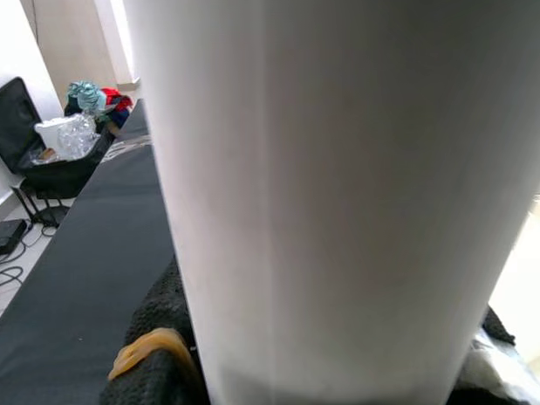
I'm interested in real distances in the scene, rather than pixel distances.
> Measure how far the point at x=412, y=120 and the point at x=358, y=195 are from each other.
1.4 centimetres
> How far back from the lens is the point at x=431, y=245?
6.2 centimetres
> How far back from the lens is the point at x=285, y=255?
5.3 centimetres
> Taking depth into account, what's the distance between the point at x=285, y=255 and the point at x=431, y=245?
2.7 centimetres
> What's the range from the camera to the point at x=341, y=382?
6.1 centimetres
